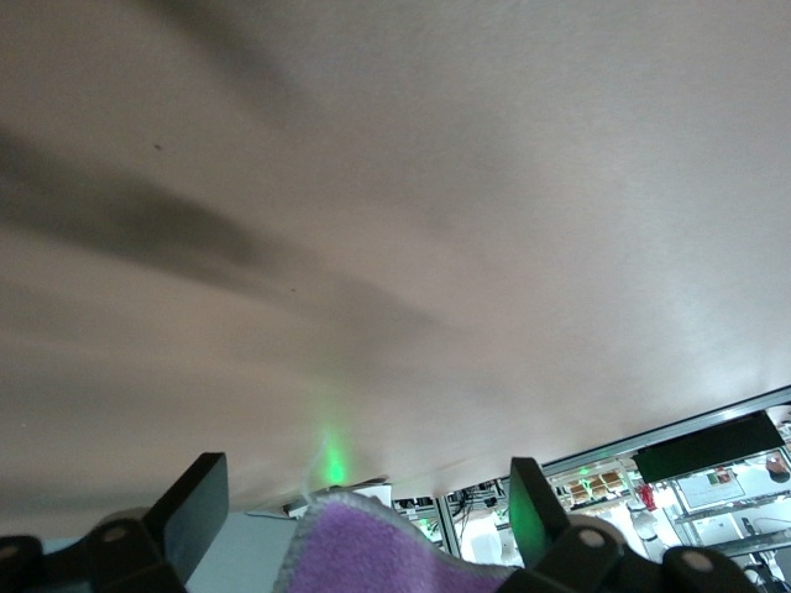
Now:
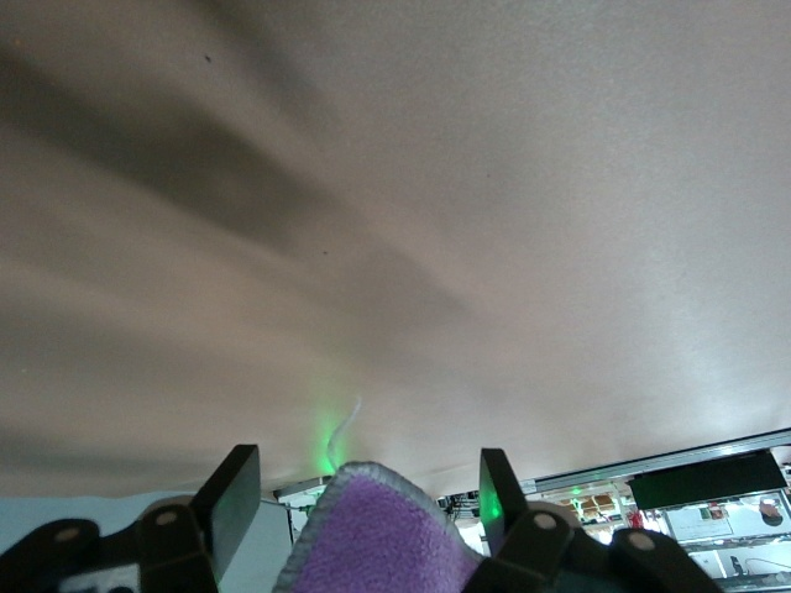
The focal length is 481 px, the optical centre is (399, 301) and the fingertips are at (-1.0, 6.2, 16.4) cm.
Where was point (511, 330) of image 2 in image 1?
[485, 335]
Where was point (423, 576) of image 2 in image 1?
[396, 585]
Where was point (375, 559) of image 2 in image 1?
[351, 575]
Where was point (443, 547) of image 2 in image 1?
[414, 557]
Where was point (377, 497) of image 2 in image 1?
[349, 520]
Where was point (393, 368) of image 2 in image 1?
[379, 381]
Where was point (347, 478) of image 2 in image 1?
[321, 506]
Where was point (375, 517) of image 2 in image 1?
[349, 537]
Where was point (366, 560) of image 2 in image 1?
[344, 577]
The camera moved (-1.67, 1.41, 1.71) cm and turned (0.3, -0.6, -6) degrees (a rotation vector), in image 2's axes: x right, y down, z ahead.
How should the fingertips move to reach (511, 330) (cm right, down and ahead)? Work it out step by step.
Match in image 1: (485, 335)
Lens distortion: small
Corrected for the turn = (485, 335) rotated by (-0.3, 0.6, 6) degrees = (486, 347)
Disparity in x = 486 - 511 = -25 px
Pixels from centre = 486 - 399 = 87 px
Depth = (focal length * move right - pixels from centre * move ahead) / disparity = (481 * (-1.67) - 87 * 1.71) / (-25) = (-803.27 - 148.77) / (-25) = -952.04 / (-25) = 38.1 cm
Right of the camera = (x - centre x) * depth / focal length = (511 - 399) * 38.1 / 481 = 8.9 cm
Down from the camera = (y - centre y) * depth / focal length = (330 - 301) * 38.1 / 481 = 2.3 cm
From the fingertips = (right, down, depth) - fingertips = (8.9, 2.3, 38.1) - (-1.0, 6.2, 16.4) = (9.9, -3.9, 21.7) cm
Between the fingers? no
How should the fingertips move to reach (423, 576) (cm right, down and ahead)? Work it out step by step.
Match in image 1: (396, 585)
Lens distortion: small
Corrected for the turn = (396, 585) rotated by (-0.3, 0.6, 6) degrees = (371, 587)
Disparity in x = 371 - 423 = -52 px
Pixels from centre = 371 - 399 = -28 px
Depth = (focal length * move right - pixels from centre * move ahead) / disparity = (481 * (-1.67) - (-28) * 1.71) / (-52) = (-803.27 - (-47.88)) / (-52) = -755.39 / (-52) = 14.5 cm
Right of the camera = (x - centre x) * depth / focal length = (423 - 399) * 14.5 / 481 = 0.7 cm
Down from the camera = (y - centre y) * depth / focal length = (576 - 301) * 14.5 / 481 = 8.3 cm
From the fingertips = (right, down, depth) - fingertips = (0.7, 8.3, 14.5) - (-1.0, 6.2, 16.4) = (1.7, 2.1, -1.9) cm
Between the fingers? no
